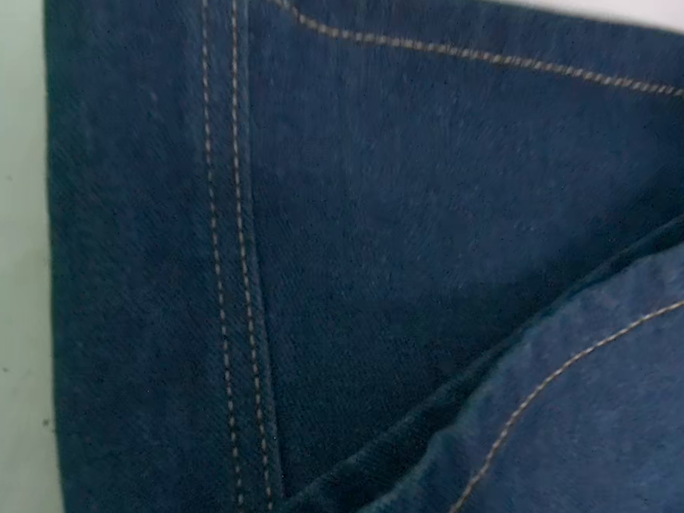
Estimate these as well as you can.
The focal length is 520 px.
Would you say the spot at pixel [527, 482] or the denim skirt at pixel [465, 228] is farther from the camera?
The denim skirt at pixel [465, 228], I'd say.
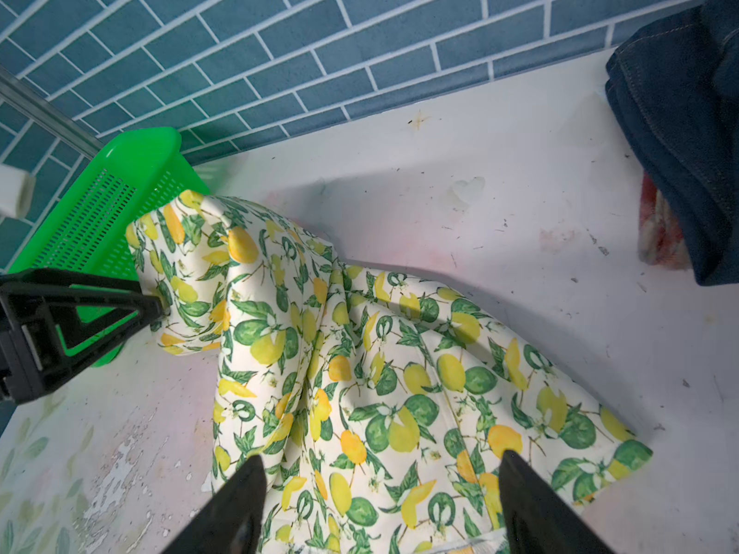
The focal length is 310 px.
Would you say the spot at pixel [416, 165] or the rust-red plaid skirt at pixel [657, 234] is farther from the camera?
The spot at pixel [416, 165], I'd say.
